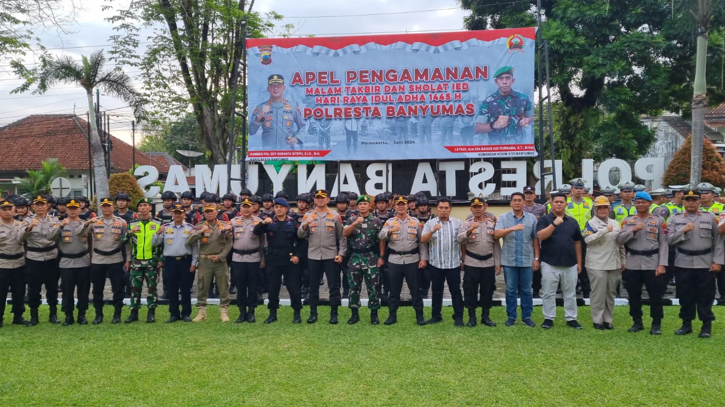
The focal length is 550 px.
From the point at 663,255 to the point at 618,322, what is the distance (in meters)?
1.11

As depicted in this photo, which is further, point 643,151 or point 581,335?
point 643,151

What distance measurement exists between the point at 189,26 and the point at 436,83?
31.1ft

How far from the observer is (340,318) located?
767 cm

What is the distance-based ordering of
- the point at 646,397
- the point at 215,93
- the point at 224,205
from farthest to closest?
the point at 215,93 → the point at 224,205 → the point at 646,397

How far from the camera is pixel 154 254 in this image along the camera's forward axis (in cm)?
751

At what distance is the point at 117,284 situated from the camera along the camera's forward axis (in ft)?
24.5

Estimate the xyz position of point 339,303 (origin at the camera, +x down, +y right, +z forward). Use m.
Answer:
(1.37, -0.32, 7.51)

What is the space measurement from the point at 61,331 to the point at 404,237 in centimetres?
462

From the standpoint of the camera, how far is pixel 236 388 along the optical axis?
4.82 m

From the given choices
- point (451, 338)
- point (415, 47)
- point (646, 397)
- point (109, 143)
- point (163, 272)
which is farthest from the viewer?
point (109, 143)

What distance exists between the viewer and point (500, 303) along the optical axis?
27.6 ft

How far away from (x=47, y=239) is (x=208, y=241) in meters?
2.16

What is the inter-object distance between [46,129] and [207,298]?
111ft

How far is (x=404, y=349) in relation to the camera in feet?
19.6

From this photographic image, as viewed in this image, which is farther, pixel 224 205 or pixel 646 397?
pixel 224 205

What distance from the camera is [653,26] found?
17007 mm

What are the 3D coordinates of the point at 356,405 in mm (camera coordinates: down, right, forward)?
(1626, -48, 4415)

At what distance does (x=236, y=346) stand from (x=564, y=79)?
1450 cm

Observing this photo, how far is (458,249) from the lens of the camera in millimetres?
7237

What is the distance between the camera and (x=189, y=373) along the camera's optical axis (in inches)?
207

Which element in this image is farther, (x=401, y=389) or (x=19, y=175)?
(x=19, y=175)

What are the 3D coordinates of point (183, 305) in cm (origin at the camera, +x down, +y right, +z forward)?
(143, -251, 769)
